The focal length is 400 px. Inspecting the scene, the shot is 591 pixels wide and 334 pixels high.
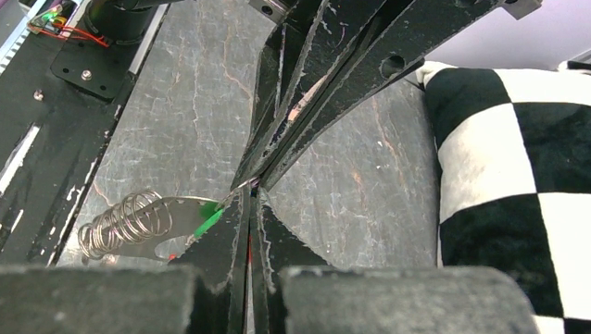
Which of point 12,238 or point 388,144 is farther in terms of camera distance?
point 388,144

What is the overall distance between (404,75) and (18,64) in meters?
0.38

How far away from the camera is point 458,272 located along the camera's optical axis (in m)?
0.04

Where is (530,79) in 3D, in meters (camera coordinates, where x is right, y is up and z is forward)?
(0.365, 0.138, 0.657)

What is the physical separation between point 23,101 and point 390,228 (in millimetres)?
488

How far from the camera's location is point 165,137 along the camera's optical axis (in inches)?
17.30

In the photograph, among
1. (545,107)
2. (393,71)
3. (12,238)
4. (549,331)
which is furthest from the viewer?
(545,107)

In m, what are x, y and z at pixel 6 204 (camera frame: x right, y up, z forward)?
(-0.249, -0.033, 0.321)

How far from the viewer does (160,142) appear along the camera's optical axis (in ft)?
1.42

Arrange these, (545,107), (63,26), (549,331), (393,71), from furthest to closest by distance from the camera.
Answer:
(545,107) > (549,331) > (63,26) > (393,71)

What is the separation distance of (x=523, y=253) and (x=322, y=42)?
48.2cm

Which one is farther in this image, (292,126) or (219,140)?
(219,140)

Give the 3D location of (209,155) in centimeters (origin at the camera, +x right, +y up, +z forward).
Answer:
(-10.1, 1.3, 46.5)

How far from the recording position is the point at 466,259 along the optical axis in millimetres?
568

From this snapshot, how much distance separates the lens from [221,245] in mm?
89

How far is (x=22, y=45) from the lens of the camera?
0.38 m

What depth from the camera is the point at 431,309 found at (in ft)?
0.11

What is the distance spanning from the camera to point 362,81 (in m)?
0.15

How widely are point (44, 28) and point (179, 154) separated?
196 millimetres

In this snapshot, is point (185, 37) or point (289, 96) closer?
point (289, 96)

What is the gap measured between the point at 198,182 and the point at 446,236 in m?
0.38

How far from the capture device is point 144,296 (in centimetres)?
3.1

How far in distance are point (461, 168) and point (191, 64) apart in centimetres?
42.7
